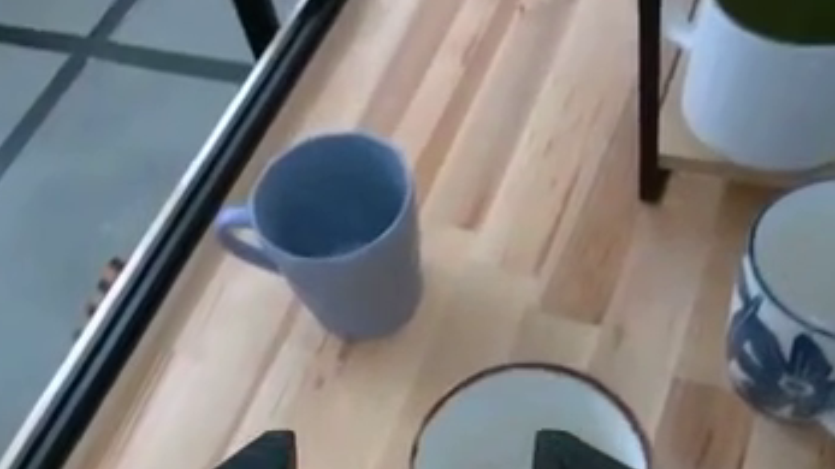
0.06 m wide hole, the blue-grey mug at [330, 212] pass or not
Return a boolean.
False
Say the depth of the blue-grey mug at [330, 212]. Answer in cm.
About 46.0 cm
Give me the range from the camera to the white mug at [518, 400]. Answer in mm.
About 320 mm
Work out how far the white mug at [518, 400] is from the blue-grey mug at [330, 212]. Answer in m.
About 0.189 m
